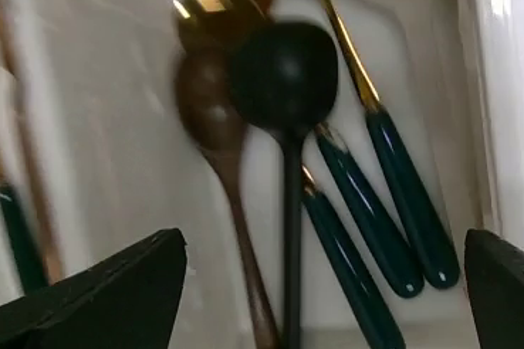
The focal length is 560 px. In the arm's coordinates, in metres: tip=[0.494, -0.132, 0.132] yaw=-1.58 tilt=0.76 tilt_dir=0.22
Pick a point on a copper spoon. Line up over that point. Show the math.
Copper spoon: at (210, 117)
Going straight down, the gripper lands at: (376, 185)
Gap right in the image ≈ -0.064 m
Gap up in the image ≈ 0.030 m
Image right, in the arm's axes = (cos(yaw), sin(yaw)) = (cos(-1.58), sin(-1.58)) = (-0.009, -1.000)
Image up, in the arm's axes = (-sin(yaw), cos(yaw)) = (1.000, -0.009)
Move = gap right · image right + gap up · image up = -0.064 · (-0.009, -1.000) + 0.030 · (1.000, -0.009) = (0.031, 0.064) m
Goal = tip + move = (0.494, -0.132) + (0.031, 0.064) = (0.525, -0.068) m
Length of the move = √(0.031² + 0.064²) = 0.071 m
Lined up before moving (within 0.02 m)? 0.071 ≥ 0.02, so no
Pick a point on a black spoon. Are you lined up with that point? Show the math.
Black spoon: at (283, 73)
Going straight down, the gripper lands at: (376, 185)
Gap right in the image ≈ -0.030 m
Gap up in the image ≈ 0.047 m
Image right, in the arm's axes = (cos(yaw), sin(yaw)) = (cos(-1.58), sin(-1.58)) = (-0.009, -1.000)
Image up, in the arm's axes = (-sin(yaw), cos(yaw)) = (1.000, -0.009)
Move = gap right · image right + gap up · image up = -0.030 · (-0.009, -1.000) + 0.047 · (1.000, -0.009) = (0.047, 0.030) m
Goal = tip + move = (0.494, -0.132) + (0.047, 0.030) = (0.541, -0.102) m
Length of the move = √(0.047² + 0.030²) = 0.056 m
Lined up (within 0.02 m)? 0.056 ≥ 0.02, so no
